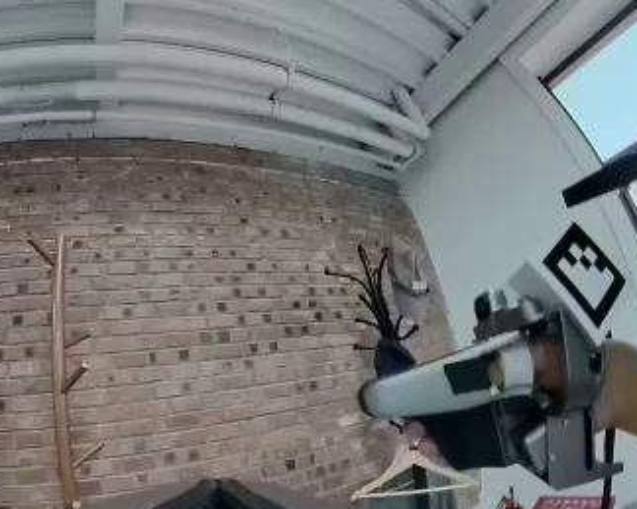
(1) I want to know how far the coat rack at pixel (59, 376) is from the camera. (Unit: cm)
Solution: roughly 42.5cm
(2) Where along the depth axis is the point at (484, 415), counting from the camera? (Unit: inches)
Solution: roughly 6.9in
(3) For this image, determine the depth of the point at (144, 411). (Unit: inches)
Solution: roughly 28.8in
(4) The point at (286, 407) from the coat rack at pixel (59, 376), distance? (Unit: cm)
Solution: roughly 81.9cm
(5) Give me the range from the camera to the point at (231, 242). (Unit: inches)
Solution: roughly 49.6in
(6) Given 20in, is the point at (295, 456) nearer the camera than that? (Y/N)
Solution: N
